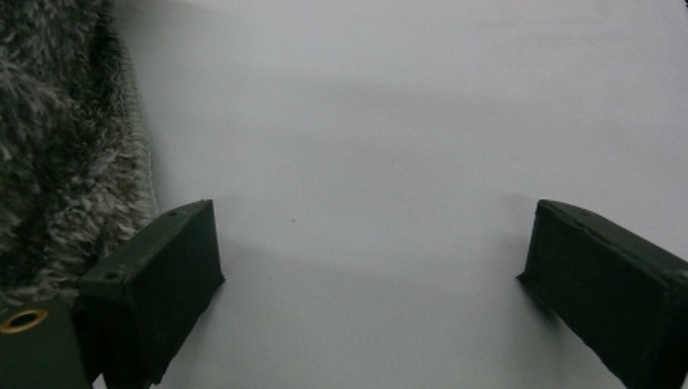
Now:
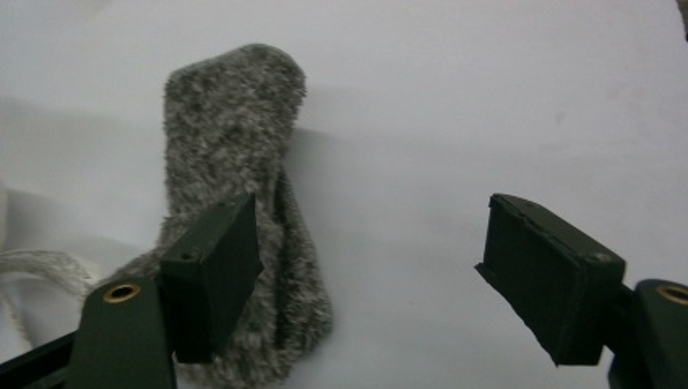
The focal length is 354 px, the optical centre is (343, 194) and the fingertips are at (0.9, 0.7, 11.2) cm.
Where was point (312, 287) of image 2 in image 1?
[121, 192]
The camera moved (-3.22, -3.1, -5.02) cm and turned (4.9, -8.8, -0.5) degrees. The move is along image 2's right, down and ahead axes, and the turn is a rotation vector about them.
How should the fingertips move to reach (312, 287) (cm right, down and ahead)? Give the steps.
Same point in image 1: (121, 192)
Lens distortion: small
With the camera's turn undone = (121, 192) rotated by (-4.9, 8.8, 0.5) degrees = (190, 220)
Shift in x = 190 − 312 = -122 px
Pixels from centre = 190 − 343 = -153 px
Depth = (focal length × move right − pixels from centre × move ahead) ÷ shift = (354 × (-3.22) − (-153) × (-5.02)) ÷ (-122) = (-1139.88 − 768.06) ÷ (-122) = -1907.94 ÷ (-122) = 15.6 cm
Right of the camera = (x − centre x) × depth ÷ focal length = (312 − 343) × 15.6 ÷ 354 = -1.4 cm
Down from the camera = (y − centre y) × depth ÷ focal length = (287 − 194) × 15.6 ÷ 354 = 4.1 cm
From the fingertips = (right, down, depth) − fingertips = (-1.4, 4.1, 15.6) − (0.9, 0.7, 11.2) = (-2.3, 3.4, 4.4) cm
Would closing now pinch that exact spot? no
